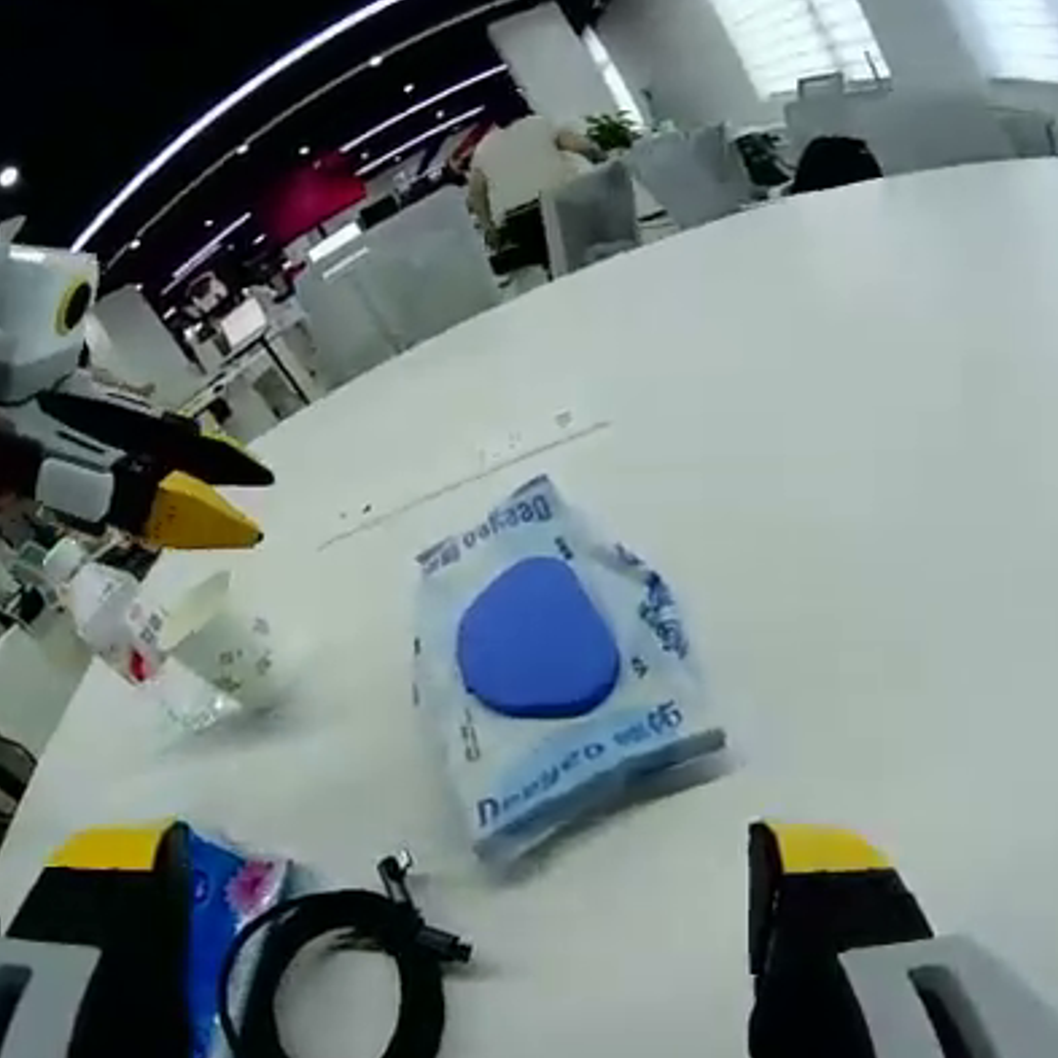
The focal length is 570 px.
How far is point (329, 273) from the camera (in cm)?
112.7
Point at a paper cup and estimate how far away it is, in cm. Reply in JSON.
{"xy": [208, 633], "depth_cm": 35.3}
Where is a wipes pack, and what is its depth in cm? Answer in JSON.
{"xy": [555, 671], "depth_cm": 26.3}
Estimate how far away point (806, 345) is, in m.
0.388
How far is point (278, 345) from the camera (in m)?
3.592
